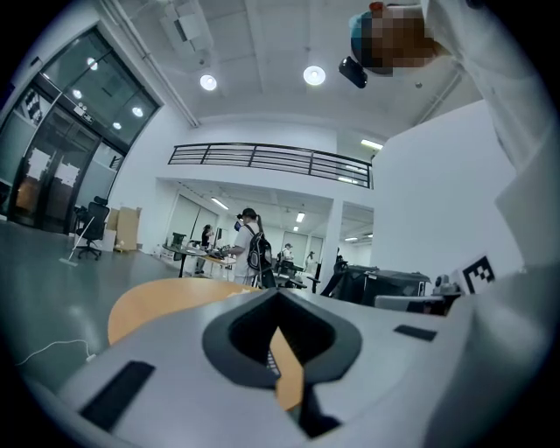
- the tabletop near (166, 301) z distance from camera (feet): 1.4
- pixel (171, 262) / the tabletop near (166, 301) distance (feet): 14.3
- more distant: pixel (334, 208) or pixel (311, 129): pixel (311, 129)
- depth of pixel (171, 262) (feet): 11.5
